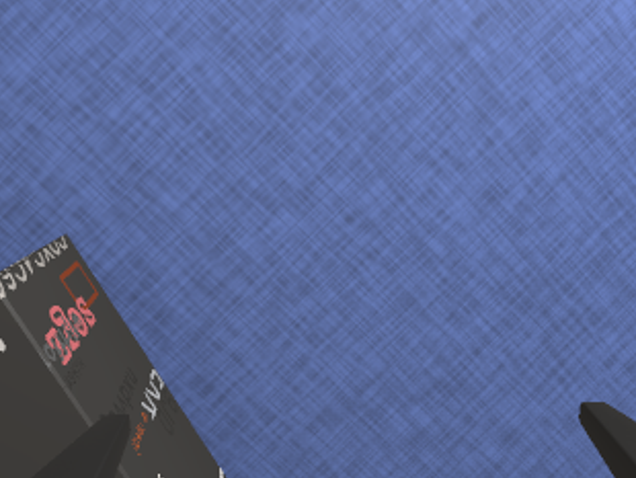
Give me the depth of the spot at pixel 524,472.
253 millimeters

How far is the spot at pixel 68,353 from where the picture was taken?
169 millimeters

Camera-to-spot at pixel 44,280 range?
178 millimeters

